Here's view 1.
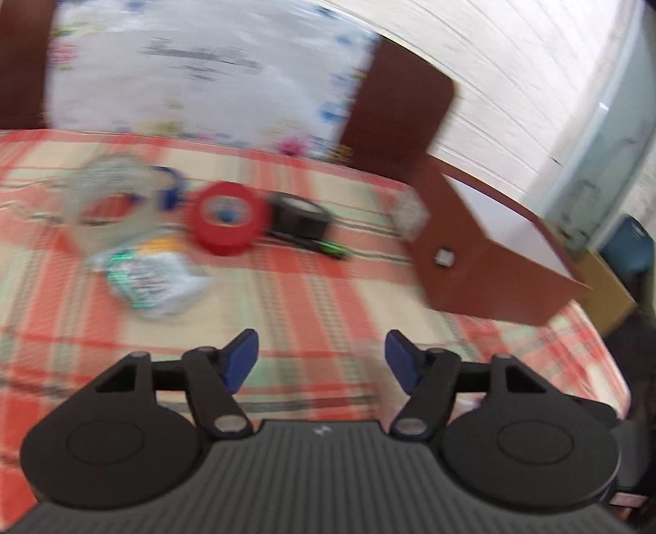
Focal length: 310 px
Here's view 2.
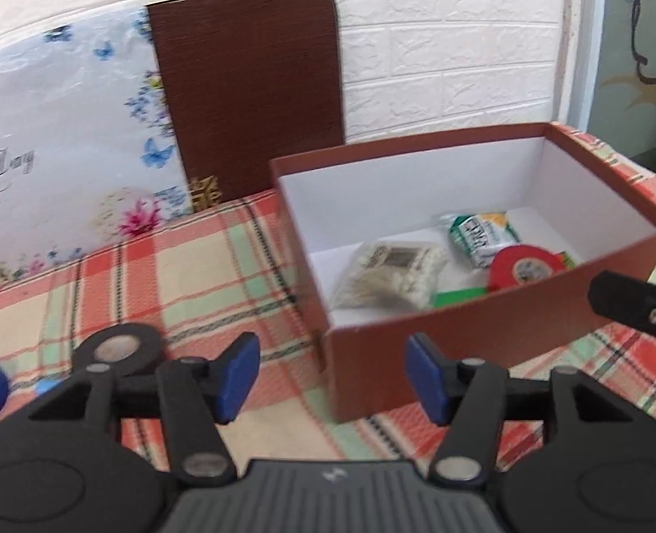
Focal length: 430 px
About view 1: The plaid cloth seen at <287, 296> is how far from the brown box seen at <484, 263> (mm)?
187 millimetres
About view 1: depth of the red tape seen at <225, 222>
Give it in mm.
250 millimetres
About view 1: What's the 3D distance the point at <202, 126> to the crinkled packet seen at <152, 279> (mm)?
308 millimetres
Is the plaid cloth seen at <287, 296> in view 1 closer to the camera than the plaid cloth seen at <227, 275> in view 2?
yes
